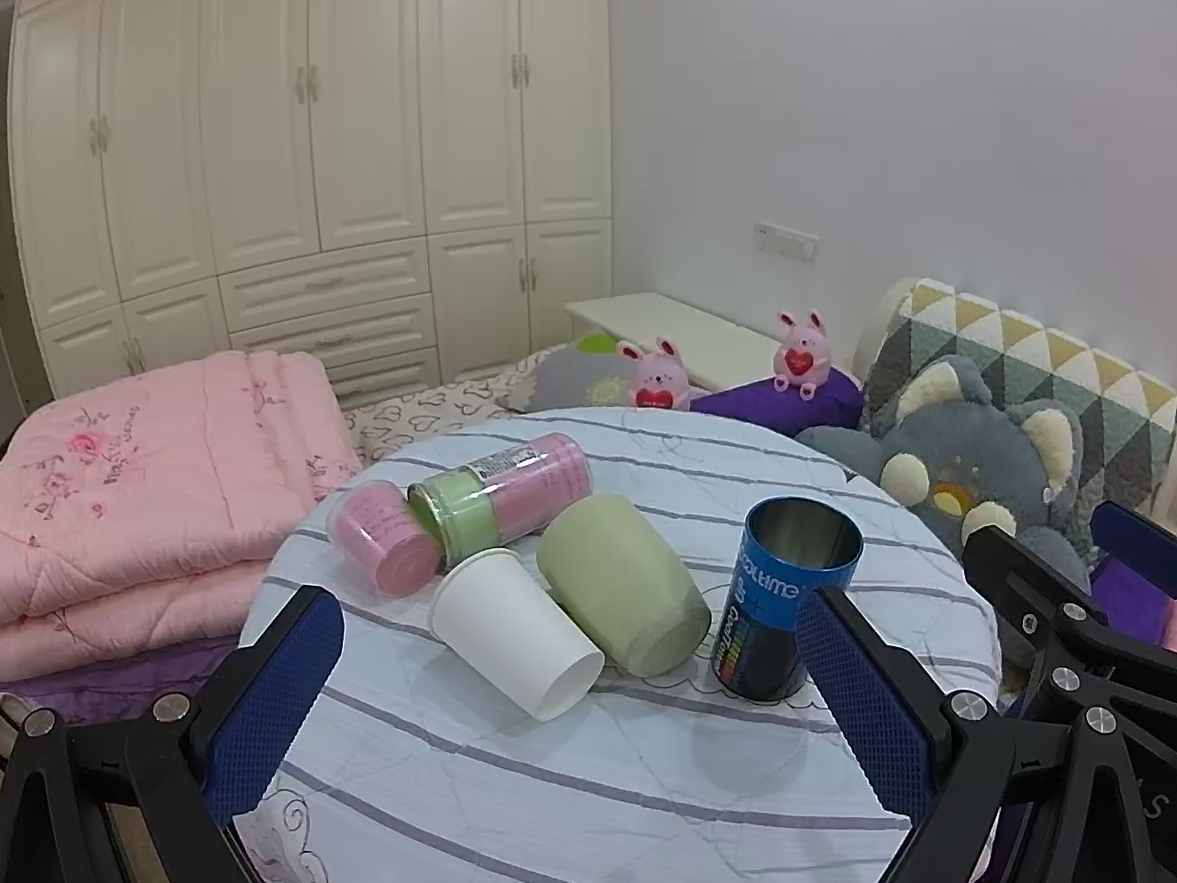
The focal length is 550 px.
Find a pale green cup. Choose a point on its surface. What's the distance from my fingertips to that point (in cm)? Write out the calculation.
Where the fingertips would meet: pixel (564, 575), depth ≈ 13.1 cm
Pale green cup: pixel (610, 567), depth ≈ 31.5 cm
Ahead = object depth − fingertip depth = 31.5 − 13.1 = 18.4 cm
Right of the fingertips ≈ 2.6 cm
Down from the fingertips ≈ 4.4 cm
Distance = √(ahead² + right² + down²) = √(18.4² + 2.6² + 4.4²) = 19.1 cm
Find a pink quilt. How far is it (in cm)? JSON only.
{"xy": [125, 527], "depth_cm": 65.0}
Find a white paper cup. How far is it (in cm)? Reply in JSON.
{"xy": [491, 615], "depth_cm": 28.6}
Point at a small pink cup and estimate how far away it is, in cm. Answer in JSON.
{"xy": [372, 522], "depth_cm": 36.2}
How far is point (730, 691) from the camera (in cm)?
29.3
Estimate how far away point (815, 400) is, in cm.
97.0
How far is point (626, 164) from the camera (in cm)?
199.9
